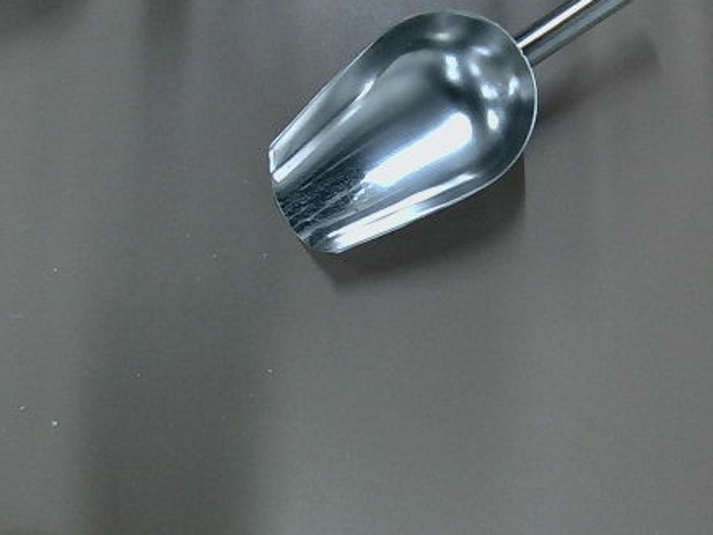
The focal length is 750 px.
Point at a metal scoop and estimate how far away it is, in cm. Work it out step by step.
Pixel: (424, 119)
Edges: (448, 12), (518, 153)
Apparent span = √((518 − 448)² + (153 − 12)²) = 157 px
Actual span ≈ 8.1 cm
Distance = focal length × actual span ÷ apparent span = 750 × 8.1 ÷ 157 = 38.7 cm
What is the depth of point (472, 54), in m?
0.385
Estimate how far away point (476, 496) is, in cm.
39.2
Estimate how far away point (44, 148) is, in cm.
42.1
